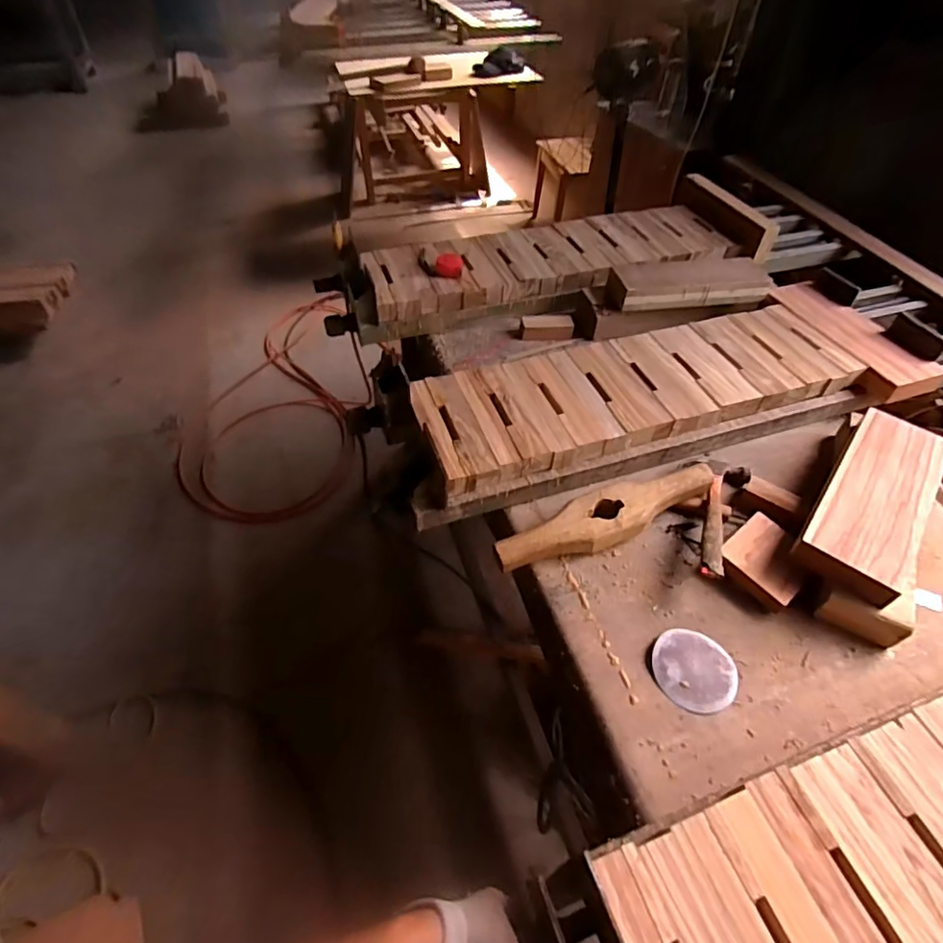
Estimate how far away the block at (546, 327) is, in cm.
126.2
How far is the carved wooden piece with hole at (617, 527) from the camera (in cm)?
89.3
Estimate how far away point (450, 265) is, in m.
1.252
